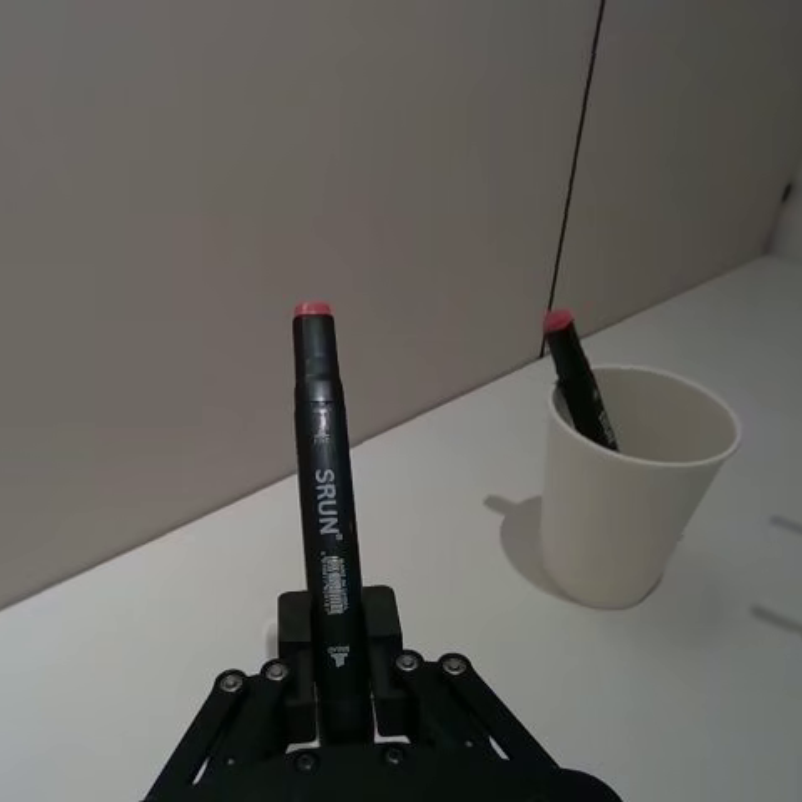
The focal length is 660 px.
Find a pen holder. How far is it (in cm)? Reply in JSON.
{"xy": [619, 508], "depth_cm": 31.0}
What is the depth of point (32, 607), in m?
0.358
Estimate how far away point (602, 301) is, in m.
0.609
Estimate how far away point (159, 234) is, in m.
0.323
